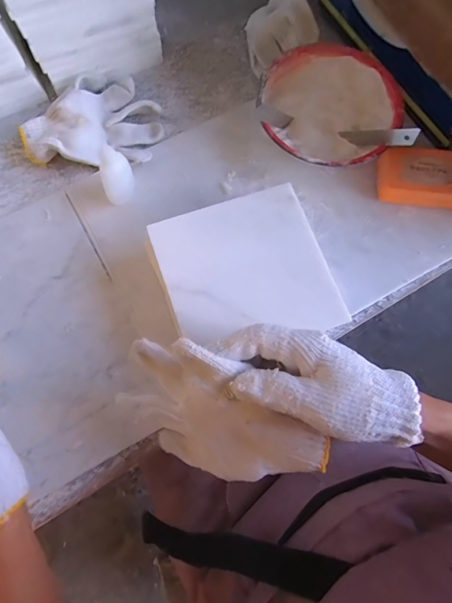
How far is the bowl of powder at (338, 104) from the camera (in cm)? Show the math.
Endpoints: (257, 103), (404, 103)
Real size ≈ 17.4 cm
Size in pixels = 404 - 257 = 147 px
Focal length ≈ 360 px
Depth = focal length · real size / size in pixels = 360 · 17.4 / 147 = 42.6 cm
